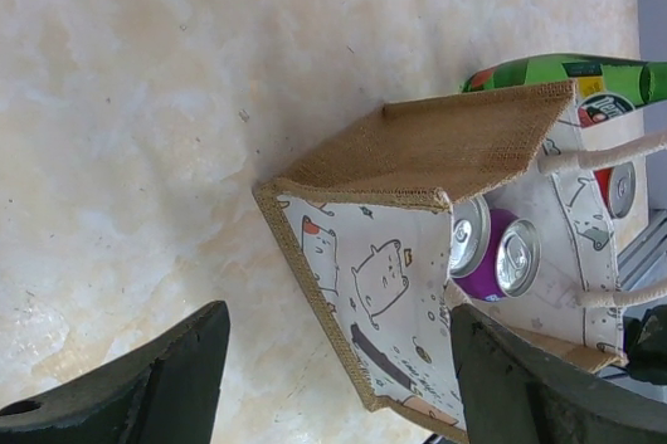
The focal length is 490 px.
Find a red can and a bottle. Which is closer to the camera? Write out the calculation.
Red can: pixel (617, 180), depth ≈ 41.7 cm
Bottle: pixel (614, 86), depth ≈ 35.6 cm
Compare the depths: 35.6 < 41.7
Closer: bottle
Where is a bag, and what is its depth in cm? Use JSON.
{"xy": [358, 214], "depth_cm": 26.8}
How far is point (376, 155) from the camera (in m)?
0.337
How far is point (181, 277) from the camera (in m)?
0.304
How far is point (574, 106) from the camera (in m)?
0.268
